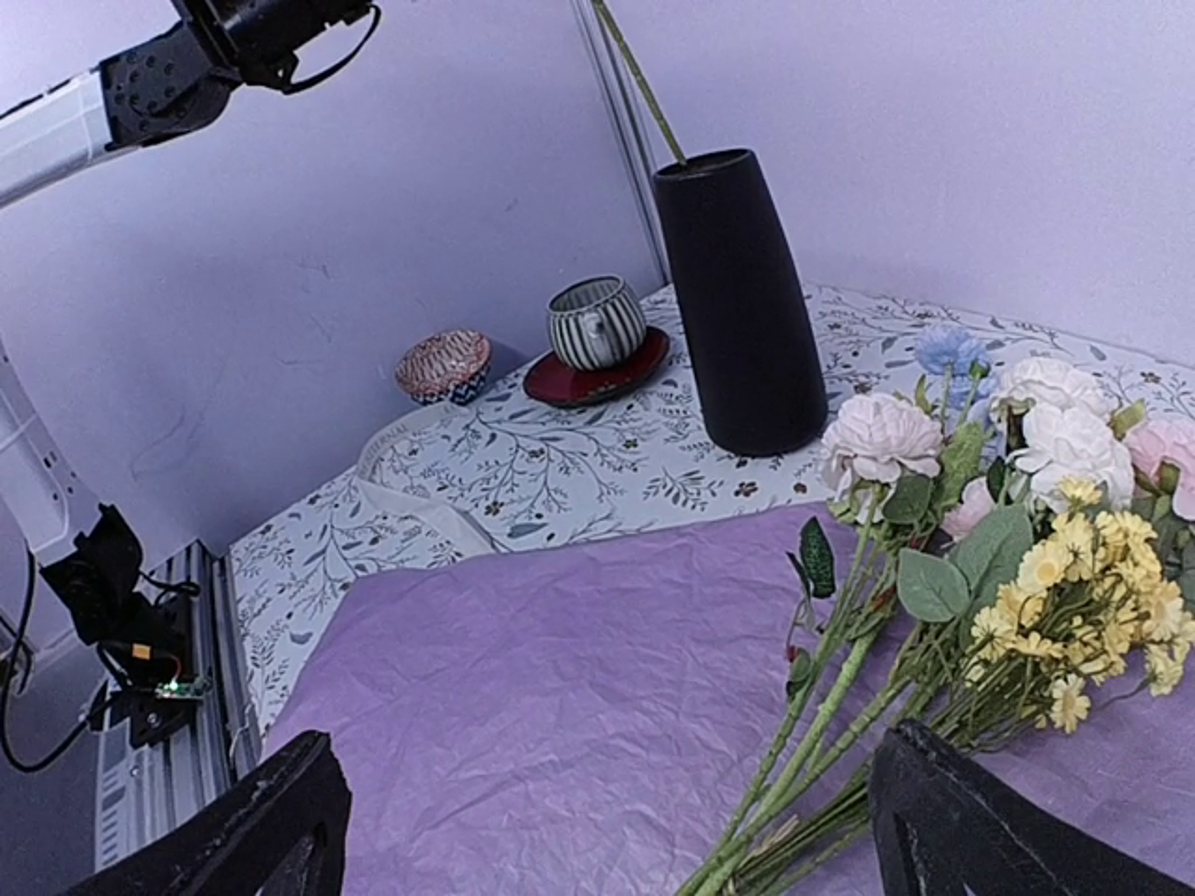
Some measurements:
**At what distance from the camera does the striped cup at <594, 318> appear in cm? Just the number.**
59.4

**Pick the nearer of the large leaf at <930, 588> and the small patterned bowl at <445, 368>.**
large leaf

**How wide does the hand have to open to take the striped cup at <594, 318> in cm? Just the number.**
9.5

